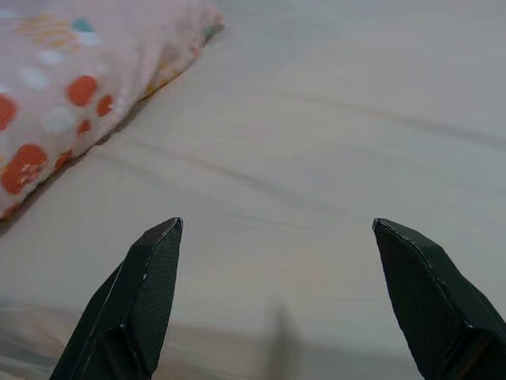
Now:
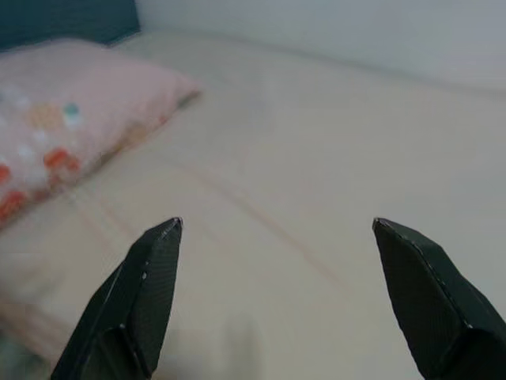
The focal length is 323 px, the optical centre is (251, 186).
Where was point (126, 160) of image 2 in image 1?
[170, 97]
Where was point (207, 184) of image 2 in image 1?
[302, 93]
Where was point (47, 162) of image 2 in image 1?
[71, 94]
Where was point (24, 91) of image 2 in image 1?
[1, 7]
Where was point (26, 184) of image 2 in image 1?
[47, 128]
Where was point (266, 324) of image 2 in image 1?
out of view
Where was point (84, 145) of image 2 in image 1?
[115, 72]
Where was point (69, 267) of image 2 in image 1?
hidden
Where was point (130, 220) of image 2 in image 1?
[223, 152]
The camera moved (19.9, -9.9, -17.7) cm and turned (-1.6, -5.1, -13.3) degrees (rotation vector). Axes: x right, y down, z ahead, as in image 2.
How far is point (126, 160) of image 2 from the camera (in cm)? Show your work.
Same point in image 1: (170, 97)
Lens distortion: small
With the camera's turn undone = (170, 97) rotated by (1.6, 5.1, 13.3) degrees = (223, 76)
Disparity in x = 223 - 126 = 97 px
Pixels from centre = 223 - 251 = -28 px
Depth = (focal length * move right - pixels from centre * move ahead) / disparity = (323 * 19.9 - (-28) * (-17.7)) / 97 = (6427.7 - 495.6) / 97 = 5932.1 / 97 = 61.2 cm
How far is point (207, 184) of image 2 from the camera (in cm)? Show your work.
Same point in image 1: (302, 93)
Lens distortion: small
With the camera's turn undone = (302, 93) rotated by (1.6, 5.1, 13.3) degrees = (354, 99)
Disparity in x = 354 - 207 = 147 px
Pixels from centre = 354 - 251 = 103 px
Depth = (focal length * move right - pixels from centre * move ahead) / disparity = (323 * 19.9 - 103 * (-17.7)) / 147 = (6427.7 - (-1823.1)) / 147 = 8250.8 / 147 = 56.1 cm
